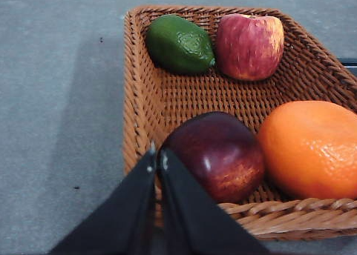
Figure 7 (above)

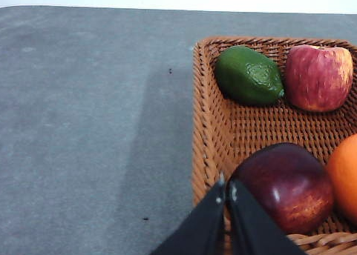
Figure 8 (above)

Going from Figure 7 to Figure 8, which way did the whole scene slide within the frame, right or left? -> Right.
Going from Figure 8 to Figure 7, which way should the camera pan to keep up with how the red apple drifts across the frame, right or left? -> Left.
